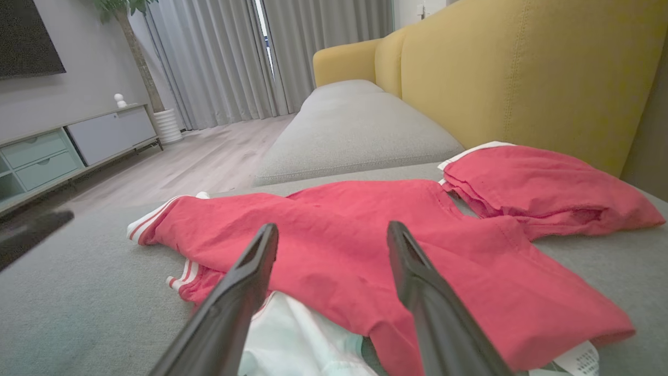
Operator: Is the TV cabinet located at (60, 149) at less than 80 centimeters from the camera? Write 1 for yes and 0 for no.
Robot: 0
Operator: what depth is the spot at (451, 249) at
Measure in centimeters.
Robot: 23.4 centimeters.
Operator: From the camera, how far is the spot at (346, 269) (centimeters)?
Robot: I'd estimate 21.8 centimeters.
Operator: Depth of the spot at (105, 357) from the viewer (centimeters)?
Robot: Maybe 19.7 centimeters.
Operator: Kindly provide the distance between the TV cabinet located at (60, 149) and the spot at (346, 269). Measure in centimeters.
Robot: Roughly 251.5 centimeters.
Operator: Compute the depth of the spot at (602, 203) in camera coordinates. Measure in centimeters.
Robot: Estimated at 23.6 centimeters.
